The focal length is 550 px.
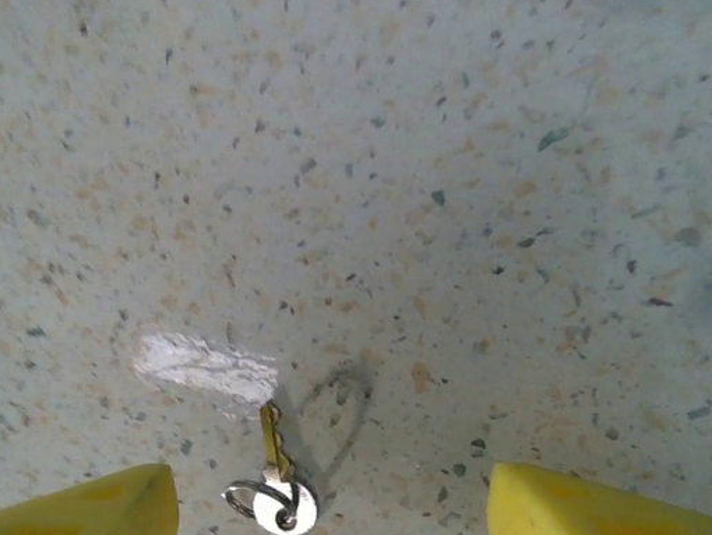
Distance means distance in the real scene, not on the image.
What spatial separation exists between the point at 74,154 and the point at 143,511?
0.082 m

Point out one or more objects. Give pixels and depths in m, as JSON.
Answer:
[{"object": "key", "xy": [272, 485], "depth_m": 0.118}]

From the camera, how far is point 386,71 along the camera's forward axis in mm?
101

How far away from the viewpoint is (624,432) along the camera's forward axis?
0.326 ft

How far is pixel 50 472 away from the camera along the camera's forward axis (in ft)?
0.445

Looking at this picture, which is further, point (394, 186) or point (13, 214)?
point (13, 214)

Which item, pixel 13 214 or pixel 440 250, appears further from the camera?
pixel 13 214

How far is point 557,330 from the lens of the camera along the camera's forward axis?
10.0 centimetres

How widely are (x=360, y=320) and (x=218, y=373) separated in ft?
0.116

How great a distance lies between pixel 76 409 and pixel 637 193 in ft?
0.430

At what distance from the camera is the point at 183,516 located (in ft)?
0.415

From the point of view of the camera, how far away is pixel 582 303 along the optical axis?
9.8 cm

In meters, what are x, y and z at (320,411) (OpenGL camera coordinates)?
(-0.008, -0.030, -0.114)

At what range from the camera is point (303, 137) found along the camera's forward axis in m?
0.107

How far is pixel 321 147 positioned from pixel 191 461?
77 mm

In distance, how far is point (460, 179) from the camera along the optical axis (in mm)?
101

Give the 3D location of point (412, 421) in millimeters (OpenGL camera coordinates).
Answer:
(11, -31, -109)
